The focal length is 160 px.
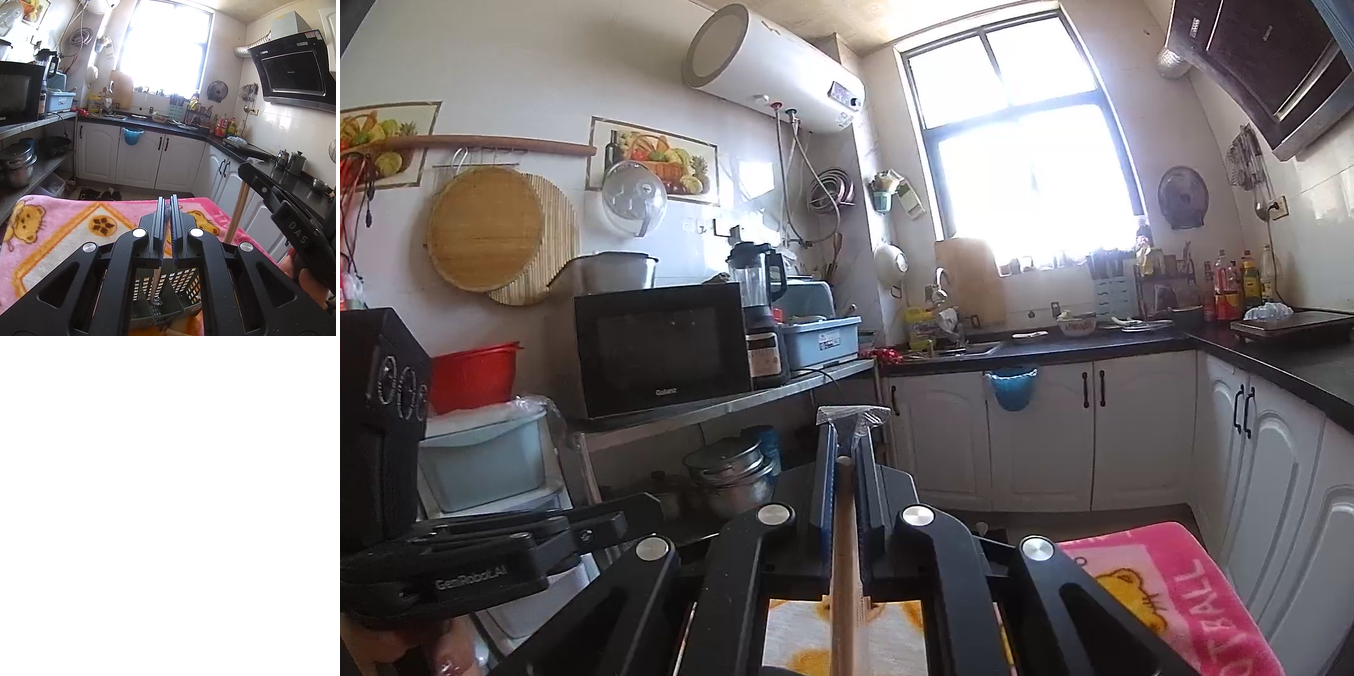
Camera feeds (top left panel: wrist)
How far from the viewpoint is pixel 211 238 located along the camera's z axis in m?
0.07

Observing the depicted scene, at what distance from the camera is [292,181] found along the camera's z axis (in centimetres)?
78.2

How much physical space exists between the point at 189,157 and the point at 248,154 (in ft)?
2.03

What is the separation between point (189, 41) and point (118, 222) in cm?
235.1

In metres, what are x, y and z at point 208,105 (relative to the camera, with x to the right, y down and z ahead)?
(0.541, -0.812, 1.934)

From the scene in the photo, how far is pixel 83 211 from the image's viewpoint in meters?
0.47

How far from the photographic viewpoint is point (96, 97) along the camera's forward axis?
1616mm

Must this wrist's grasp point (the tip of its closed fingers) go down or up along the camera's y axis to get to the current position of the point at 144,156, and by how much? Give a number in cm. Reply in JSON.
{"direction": "up", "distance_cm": 14.6}

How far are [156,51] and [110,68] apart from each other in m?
0.65

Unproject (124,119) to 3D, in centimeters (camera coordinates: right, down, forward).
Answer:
(-41.0, -46.0, 143.8)

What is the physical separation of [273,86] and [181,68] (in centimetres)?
121.6

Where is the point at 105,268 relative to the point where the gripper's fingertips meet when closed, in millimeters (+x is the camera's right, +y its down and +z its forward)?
(-29, 20, -66)

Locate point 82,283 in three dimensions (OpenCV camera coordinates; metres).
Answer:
(-0.034, 0.046, 0.044)

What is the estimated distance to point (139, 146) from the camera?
57.36 inches

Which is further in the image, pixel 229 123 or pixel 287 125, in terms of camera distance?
pixel 229 123

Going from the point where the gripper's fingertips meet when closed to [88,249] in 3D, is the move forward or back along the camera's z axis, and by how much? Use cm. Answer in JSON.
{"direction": "back", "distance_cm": 6.7}

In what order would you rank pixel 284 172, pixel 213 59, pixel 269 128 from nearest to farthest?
pixel 284 172
pixel 269 128
pixel 213 59

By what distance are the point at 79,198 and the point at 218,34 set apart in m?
2.71

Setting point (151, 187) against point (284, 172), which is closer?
point (284, 172)

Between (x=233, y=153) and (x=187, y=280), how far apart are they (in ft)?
3.20

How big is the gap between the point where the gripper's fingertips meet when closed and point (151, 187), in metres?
1.55

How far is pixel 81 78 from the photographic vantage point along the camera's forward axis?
132.4 centimetres

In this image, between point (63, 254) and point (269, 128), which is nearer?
point (63, 254)

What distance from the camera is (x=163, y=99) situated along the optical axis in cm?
186.5

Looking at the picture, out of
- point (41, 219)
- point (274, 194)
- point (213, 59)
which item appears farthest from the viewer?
point (213, 59)

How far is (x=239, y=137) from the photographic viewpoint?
151.7 cm

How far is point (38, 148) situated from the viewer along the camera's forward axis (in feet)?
3.31
